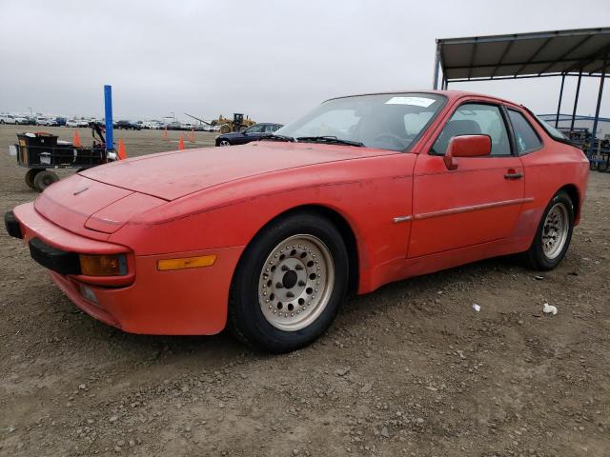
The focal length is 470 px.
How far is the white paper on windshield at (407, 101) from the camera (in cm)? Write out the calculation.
Endpoints: (389, 99), (432, 103)
Real size ≈ 30.7 cm
Apparent size = √((432 − 389)² + (103 − 99)²) = 43 px
Depth = focal length × real size / apparent size = 470 × 30.7 / 43 = 335.6 cm
